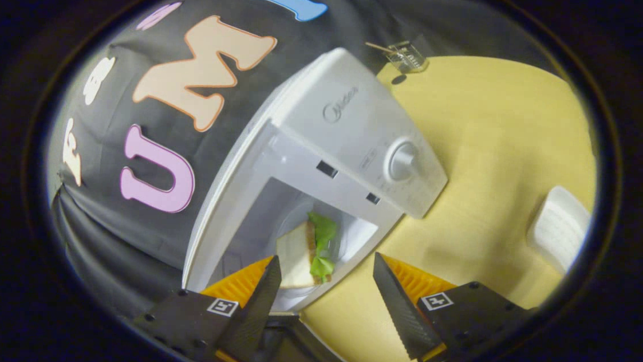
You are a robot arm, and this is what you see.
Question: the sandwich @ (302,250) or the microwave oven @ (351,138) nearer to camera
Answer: That's the microwave oven.

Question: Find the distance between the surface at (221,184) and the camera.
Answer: Approximately 13.7 centimeters.

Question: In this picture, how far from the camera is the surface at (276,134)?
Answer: 13.6 centimeters.

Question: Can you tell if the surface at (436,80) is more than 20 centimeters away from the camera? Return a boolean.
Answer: True

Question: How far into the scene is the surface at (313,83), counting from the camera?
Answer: Somewhere near 10.5 centimeters.

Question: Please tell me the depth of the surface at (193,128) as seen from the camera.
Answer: The camera is 39.5 centimeters from the surface at (193,128).

